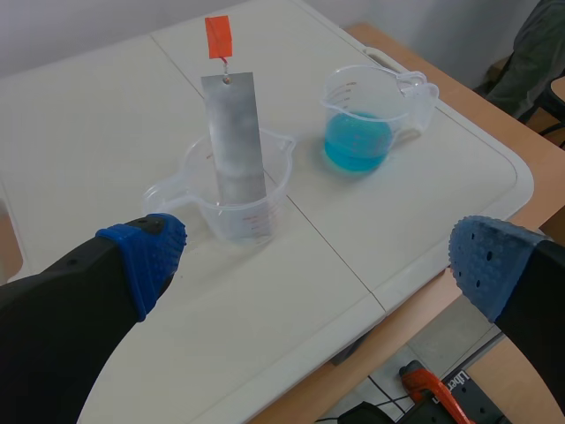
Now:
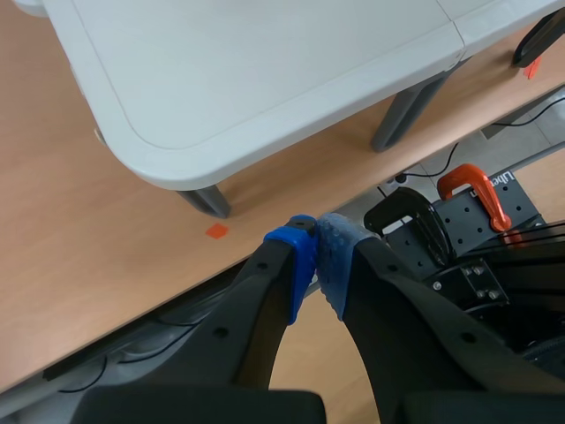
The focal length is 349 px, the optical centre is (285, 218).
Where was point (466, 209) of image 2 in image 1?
[433, 419]
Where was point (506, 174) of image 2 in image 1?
[460, 374]
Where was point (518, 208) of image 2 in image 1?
[482, 410]
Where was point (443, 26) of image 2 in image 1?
[365, 297]
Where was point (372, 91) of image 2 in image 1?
[314, 364]
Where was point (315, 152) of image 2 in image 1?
hidden
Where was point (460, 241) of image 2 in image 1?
out of view
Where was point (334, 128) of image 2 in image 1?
hidden
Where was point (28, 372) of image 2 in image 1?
out of view
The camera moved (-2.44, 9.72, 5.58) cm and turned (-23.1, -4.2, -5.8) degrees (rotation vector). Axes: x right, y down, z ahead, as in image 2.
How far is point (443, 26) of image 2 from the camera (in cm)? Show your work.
Same point in image 1: (365, 297)
Lens distortion: small
Corrected for the turn = (365, 297) rotated by (23.1, 4.2, 5.8) degrees = (390, 164)
Parallax in y = 164 − 26 = 138 px
Pixels from centre = 164 − 218 = -54 px
Depth = (focal length × move down − pixels from centre × move ahead) ÷ parallax = (349 × 9.72 − (-54) × 5.58) ÷ 138 = (3392.28 − (-301.32)) ÷ 138 = 3693.6 ÷ 138 = 26.8 cm
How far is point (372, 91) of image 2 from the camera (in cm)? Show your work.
Same point in image 1: (314, 364)
Lens distortion: small
Corrected for the turn = (314, 364) rotated by (23.1, 4.2, 5.8) degrees = (330, 219)
Parallax in y = 219 − 91 = 128 px
Pixels from centre = 219 − 218 = 1 px
Depth = (focal length × move down − pixels from centre × move ahead) ÷ parallax = (349 × 9.72 − 1 × 5.58) ÷ 128 = (3392.28 − 5.58) ÷ 128 = 3386.7 ÷ 128 = 26.5 cm
